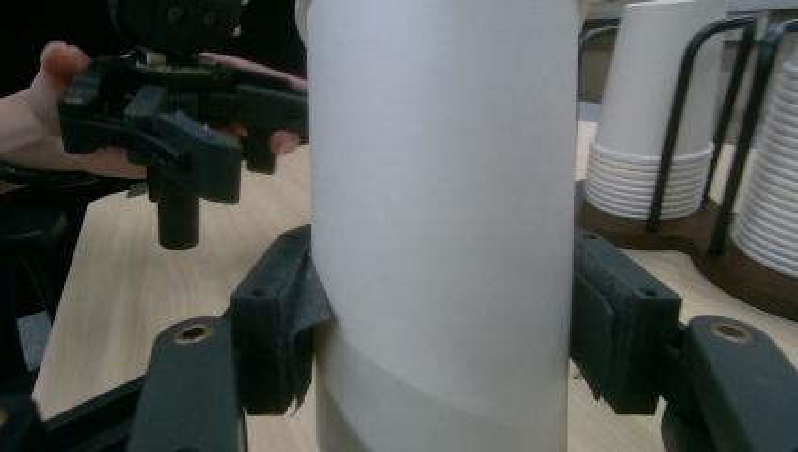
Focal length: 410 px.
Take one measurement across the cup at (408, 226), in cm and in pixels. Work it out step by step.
Actual size ≈ 4.6 cm
Edges: (311, 226), (573, 226)
Size in pixels = 573 - 311 = 262 px
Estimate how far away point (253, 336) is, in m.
0.063
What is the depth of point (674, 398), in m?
0.063
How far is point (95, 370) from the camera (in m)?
0.224
